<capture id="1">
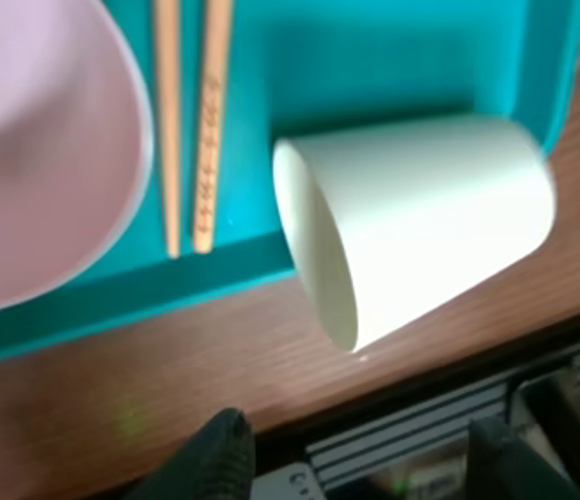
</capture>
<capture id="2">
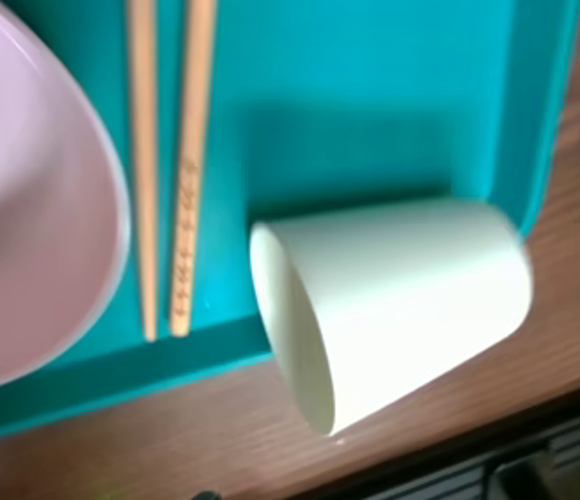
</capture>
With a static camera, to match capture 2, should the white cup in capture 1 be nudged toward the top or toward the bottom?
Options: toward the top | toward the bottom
toward the bottom
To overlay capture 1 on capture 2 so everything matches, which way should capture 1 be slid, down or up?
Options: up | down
down
